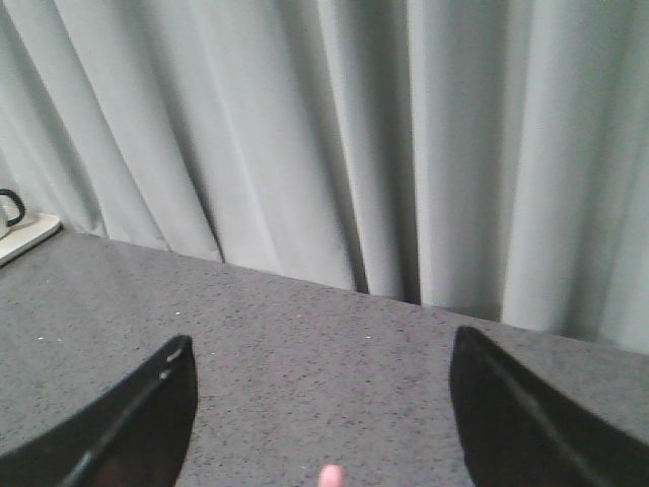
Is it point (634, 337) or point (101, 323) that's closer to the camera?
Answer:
Pretty sure it's point (634, 337).
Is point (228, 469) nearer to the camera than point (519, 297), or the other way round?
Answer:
Looks like point (228, 469).
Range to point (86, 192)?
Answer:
That's 75.6 cm.
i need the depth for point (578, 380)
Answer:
About 41.8 cm from the camera.
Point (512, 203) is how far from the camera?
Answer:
44.1 cm from the camera.
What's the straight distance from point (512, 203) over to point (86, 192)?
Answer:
About 61.0 cm.
